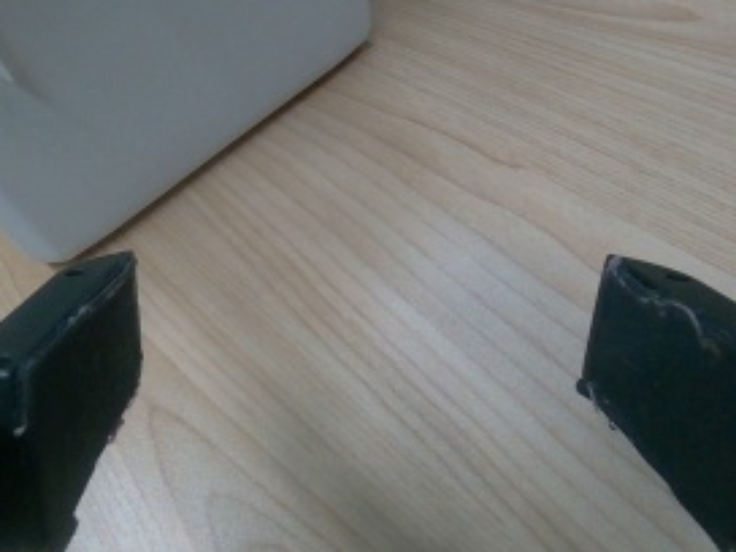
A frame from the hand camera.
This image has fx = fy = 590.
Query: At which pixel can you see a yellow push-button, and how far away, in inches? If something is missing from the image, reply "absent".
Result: absent
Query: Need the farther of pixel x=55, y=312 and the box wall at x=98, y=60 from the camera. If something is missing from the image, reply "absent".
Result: the box wall at x=98, y=60
